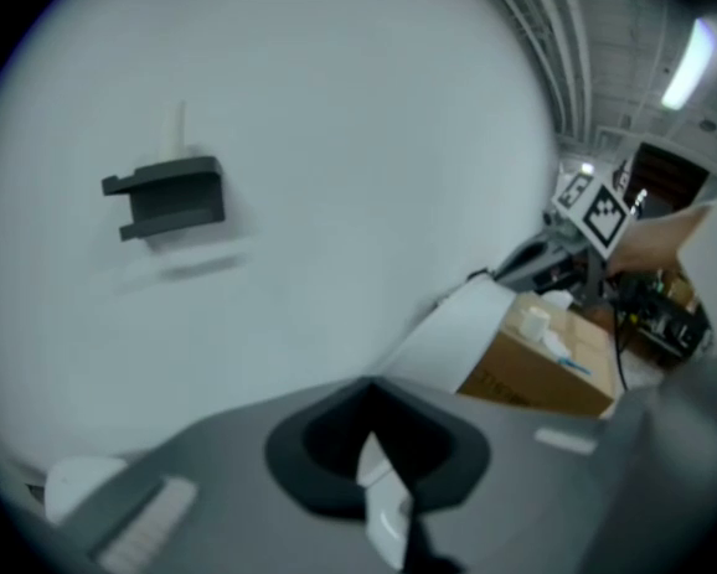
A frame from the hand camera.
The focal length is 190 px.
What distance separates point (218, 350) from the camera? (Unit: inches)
About 14.3 inches
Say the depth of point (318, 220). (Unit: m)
About 0.384 metres
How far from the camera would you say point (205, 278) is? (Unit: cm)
About 30.2 centimetres
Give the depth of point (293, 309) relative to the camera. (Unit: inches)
About 17.1 inches
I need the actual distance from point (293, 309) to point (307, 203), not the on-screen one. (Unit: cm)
About 24.0 centimetres
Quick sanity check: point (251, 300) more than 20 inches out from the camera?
No
